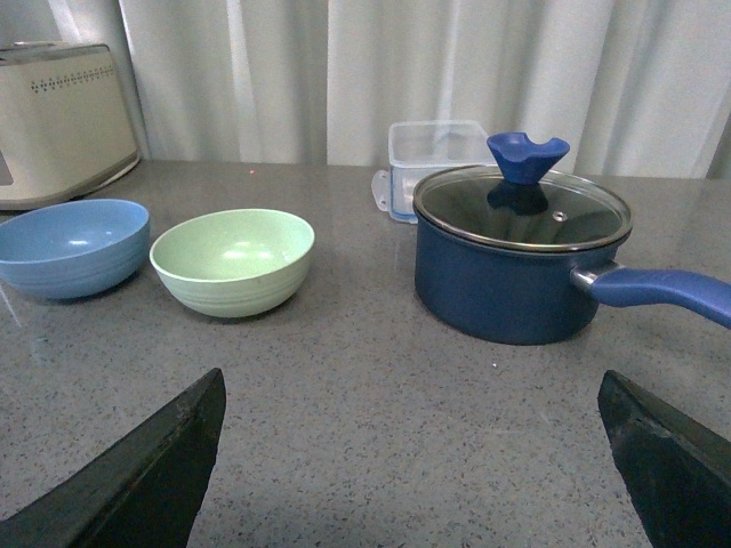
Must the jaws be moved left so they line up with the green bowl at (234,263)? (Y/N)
Y.
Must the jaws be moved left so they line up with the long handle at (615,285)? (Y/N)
N.
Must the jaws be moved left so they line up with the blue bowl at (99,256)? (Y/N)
Y.
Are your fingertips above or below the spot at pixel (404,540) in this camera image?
Above.
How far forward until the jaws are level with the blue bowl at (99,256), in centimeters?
Approx. 25.1 centimeters.
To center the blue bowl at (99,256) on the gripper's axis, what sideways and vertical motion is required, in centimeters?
22.5 centimeters left, 9.8 centimeters down.
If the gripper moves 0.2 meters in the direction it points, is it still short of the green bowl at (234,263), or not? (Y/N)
Y.
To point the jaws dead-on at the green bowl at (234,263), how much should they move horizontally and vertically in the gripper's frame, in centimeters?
13.3 centimeters left, 13.2 centimeters down.
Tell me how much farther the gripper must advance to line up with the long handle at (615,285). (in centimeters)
Approx. 16.4 centimeters.
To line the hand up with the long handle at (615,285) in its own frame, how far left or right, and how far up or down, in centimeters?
14.5 centimeters right, 7.3 centimeters down.
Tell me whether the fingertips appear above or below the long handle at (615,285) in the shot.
Below.
